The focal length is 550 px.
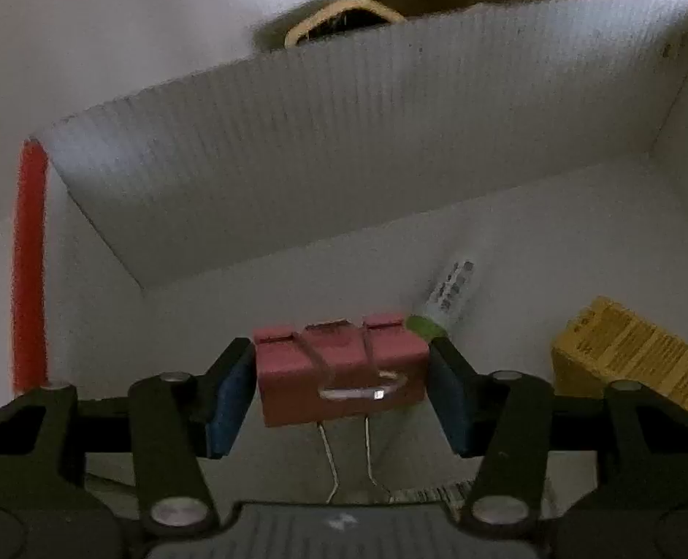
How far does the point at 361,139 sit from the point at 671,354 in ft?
0.44

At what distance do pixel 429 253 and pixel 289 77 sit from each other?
10.5 centimetres

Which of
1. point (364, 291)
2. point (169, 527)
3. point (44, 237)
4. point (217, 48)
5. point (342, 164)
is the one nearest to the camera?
point (169, 527)

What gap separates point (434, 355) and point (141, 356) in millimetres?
126

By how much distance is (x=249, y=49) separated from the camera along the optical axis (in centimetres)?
103.0

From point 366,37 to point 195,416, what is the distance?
4.72 inches

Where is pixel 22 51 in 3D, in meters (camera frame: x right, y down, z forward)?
(-0.533, -0.359, 0.726)

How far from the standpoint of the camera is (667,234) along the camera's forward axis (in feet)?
0.75

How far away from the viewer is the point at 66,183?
0.17m

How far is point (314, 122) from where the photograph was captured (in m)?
0.18

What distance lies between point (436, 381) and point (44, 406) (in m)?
0.09

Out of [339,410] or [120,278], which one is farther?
[120,278]

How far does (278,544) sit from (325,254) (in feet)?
0.62

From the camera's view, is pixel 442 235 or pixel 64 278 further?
pixel 442 235

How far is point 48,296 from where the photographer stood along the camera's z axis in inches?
5.25

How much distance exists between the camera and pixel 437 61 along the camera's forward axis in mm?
171

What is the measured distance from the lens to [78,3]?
2.384 feet

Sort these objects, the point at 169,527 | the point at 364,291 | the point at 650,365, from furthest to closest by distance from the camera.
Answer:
the point at 364,291 → the point at 650,365 → the point at 169,527

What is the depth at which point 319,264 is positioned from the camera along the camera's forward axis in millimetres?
236

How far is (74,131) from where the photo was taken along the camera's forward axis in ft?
0.49

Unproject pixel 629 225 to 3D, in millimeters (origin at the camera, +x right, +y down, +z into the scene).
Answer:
(135, -23, 232)

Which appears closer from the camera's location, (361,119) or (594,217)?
(361,119)

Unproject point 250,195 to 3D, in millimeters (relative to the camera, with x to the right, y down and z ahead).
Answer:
(-35, -31, 202)
